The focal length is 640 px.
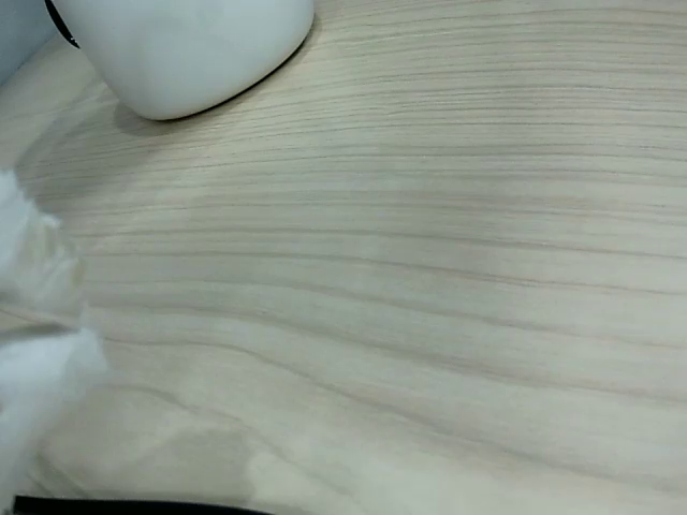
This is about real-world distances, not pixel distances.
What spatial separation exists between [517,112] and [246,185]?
6.8cm

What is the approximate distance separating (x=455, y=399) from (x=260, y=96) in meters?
0.126

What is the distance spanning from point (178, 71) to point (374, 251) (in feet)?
0.314

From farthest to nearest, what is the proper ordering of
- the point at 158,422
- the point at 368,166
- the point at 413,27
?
the point at 413,27 > the point at 368,166 > the point at 158,422

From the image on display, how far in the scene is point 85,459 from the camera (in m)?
0.114

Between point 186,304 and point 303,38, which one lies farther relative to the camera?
point 303,38

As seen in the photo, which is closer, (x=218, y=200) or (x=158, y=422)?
(x=158, y=422)

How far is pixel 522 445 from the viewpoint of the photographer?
8.5 centimetres

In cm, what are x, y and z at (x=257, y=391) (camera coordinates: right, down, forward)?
(-2.1, 2.1, 11.0)

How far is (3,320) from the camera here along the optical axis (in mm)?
162

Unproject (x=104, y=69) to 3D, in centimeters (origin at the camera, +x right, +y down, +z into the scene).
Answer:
(-8.6, -6.5, 17.5)

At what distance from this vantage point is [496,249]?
0.111 m

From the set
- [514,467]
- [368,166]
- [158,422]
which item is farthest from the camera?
[368,166]

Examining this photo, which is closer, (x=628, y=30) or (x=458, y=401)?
(x=458, y=401)

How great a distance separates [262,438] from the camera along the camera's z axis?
0.103m

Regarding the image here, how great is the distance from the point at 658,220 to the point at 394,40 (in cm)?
10.7

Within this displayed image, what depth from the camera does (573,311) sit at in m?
0.097

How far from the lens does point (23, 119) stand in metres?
0.310

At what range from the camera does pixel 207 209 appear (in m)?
0.155

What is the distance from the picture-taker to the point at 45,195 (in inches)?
8.28

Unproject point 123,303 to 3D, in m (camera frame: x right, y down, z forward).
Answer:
(-0.060, 0.007, 0.144)

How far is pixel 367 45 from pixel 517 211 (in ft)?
0.305

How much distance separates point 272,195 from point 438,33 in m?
0.071
